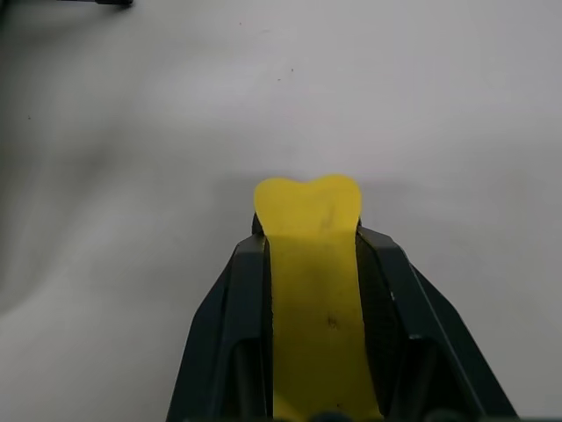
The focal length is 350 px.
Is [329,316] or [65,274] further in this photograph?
[65,274]

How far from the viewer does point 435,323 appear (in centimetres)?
6.2

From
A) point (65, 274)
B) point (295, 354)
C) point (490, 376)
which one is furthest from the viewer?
point (65, 274)

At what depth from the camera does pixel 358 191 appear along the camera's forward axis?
102mm

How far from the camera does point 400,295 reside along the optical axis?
0.066m

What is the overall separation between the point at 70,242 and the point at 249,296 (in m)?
0.089

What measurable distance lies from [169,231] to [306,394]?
0.247 feet

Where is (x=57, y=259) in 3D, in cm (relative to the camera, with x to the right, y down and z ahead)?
(-7.7, 1.7, 12.1)

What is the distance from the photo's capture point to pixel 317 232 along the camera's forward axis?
94mm

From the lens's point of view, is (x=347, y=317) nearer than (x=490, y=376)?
No

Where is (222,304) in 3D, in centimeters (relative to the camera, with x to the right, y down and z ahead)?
(-1.1, 1.8, 6.7)

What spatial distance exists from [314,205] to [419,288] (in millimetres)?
40

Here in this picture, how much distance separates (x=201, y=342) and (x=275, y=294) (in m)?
0.027

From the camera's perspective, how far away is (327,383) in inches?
2.98

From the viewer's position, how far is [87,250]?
12.2cm

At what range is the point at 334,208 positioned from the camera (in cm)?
9.9

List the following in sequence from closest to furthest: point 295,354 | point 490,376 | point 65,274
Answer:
point 490,376 → point 295,354 → point 65,274

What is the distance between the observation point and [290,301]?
0.084 m

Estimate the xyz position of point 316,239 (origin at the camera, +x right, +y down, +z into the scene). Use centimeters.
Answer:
(1.1, 0.8, 9.3)

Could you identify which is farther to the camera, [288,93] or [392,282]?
[288,93]

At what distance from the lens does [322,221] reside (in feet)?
0.316

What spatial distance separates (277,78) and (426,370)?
133 mm
